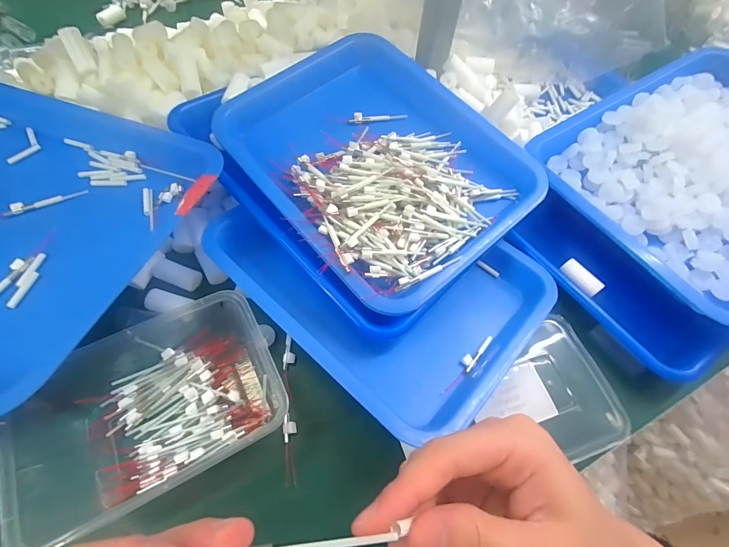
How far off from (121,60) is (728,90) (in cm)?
69.6

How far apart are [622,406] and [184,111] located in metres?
0.50

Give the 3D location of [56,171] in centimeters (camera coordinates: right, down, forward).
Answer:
(-29.4, -9.7, 34.5)

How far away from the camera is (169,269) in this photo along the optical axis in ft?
1.17

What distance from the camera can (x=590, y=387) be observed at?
0.32 m

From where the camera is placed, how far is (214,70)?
1.332ft

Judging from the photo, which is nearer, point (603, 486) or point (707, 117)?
point (707, 117)

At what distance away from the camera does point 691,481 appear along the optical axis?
0.73 metres

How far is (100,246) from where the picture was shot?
30.8 centimetres

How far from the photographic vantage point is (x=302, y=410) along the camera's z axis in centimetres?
31.1

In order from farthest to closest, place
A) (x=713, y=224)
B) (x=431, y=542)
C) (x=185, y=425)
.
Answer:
(x=713, y=224)
(x=185, y=425)
(x=431, y=542)

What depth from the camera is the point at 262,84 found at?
0.39 metres

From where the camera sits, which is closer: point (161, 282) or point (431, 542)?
point (431, 542)

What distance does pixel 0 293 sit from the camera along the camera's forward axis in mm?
273

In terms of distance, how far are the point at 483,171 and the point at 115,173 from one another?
0.37m

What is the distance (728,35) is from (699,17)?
2.81 inches

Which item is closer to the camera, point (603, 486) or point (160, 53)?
point (160, 53)

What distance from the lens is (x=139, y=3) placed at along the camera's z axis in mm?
622

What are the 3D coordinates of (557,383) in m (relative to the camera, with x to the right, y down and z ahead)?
(0.171, 0.097, 0.321)

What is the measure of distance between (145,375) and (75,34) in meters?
0.36

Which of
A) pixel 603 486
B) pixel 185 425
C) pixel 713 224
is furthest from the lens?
pixel 603 486

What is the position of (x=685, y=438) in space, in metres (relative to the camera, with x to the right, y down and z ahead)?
(0.657, 0.336, 0.741)

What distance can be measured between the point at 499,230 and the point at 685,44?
0.63 m
